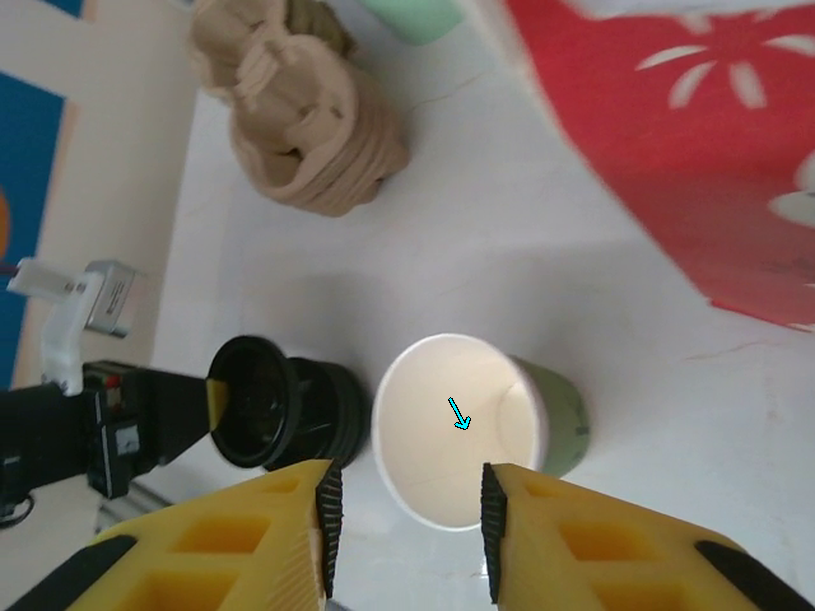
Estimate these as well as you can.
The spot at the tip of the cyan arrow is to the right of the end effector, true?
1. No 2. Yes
2
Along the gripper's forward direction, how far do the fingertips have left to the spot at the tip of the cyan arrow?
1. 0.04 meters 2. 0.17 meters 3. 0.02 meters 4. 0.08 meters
2
